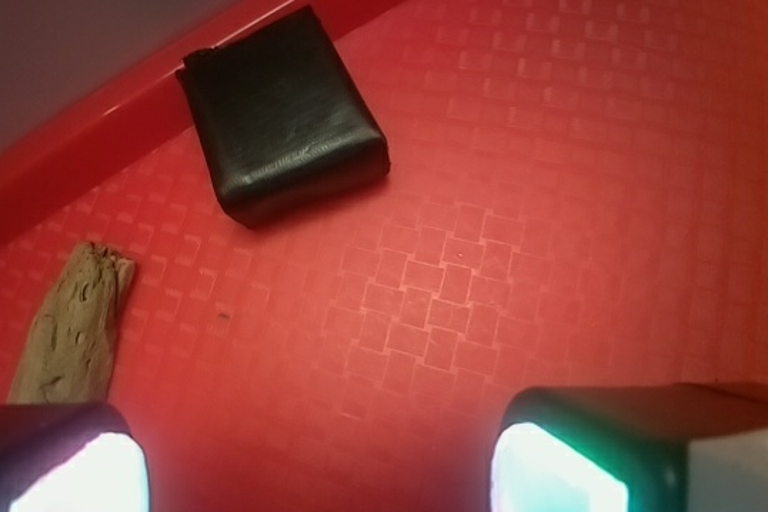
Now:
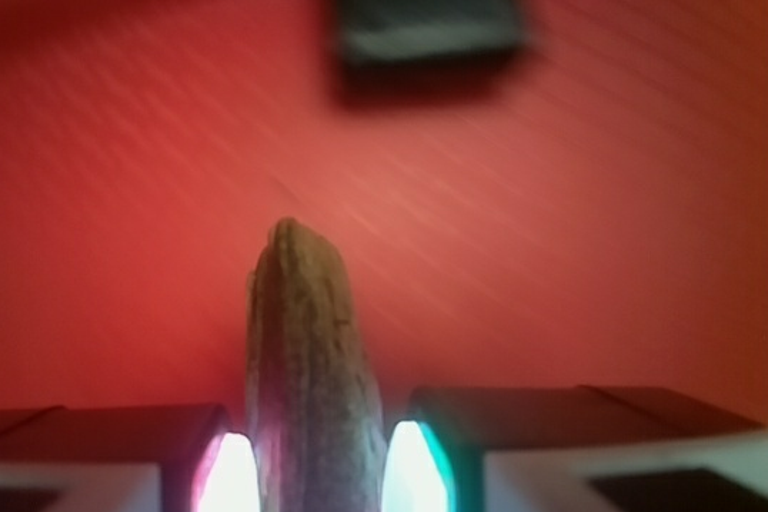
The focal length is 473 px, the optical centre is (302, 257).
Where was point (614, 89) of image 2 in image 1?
[480, 148]
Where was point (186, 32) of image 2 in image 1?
[114, 198]
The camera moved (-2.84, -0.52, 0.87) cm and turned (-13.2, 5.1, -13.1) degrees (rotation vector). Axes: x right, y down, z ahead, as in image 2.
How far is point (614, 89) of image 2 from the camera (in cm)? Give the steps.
Match in image 1: (480, 148)
Lens distortion: too large to triangulate
Depth by eye ≈ 10.1 cm
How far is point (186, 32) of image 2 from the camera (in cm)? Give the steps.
Match in image 1: (114, 198)
Lens distortion: small
Without the rotation = (114, 198) rotated by (13.2, -5.1, 13.1) degrees = (82, 25)
Shift in x = 82 − 186 = -104 px
Pixels from centre = 82 − 302 = -220 px
Depth = (focal length × move right − pixels from centre × move ahead) ÷ shift = (473 × (-2.84) − (-220) × 0.87) ÷ (-104) = (-1343.32 − (-191.4)) ÷ (-104) = -1151.92 ÷ (-104) = 11.1 cm
